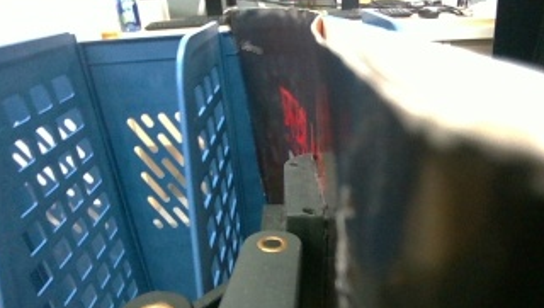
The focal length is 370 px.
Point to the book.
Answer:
(459, 196)

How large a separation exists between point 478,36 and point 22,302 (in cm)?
136.1

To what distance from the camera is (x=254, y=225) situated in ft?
0.86

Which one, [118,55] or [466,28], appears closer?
[118,55]

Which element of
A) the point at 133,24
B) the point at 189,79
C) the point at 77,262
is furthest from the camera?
the point at 133,24

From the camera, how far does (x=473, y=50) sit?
1.20 m

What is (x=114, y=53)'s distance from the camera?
21.9 cm

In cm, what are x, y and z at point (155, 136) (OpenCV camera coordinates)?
(-7.4, -1.1, 24.1)

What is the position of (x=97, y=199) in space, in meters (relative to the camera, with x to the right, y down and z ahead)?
(-0.107, 0.028, 0.231)

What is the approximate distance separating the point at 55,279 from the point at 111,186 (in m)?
0.07

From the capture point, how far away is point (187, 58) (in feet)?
0.48

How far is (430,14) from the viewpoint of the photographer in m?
1.30

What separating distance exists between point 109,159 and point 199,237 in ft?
0.40

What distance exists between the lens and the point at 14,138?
0.541 feet

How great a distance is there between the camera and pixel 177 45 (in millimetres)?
215

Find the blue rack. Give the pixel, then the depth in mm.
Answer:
[90, 181], 228 mm

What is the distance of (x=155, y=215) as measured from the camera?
0.27 meters

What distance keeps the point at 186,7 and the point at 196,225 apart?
6.126 feet

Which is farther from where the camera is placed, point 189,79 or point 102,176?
point 102,176
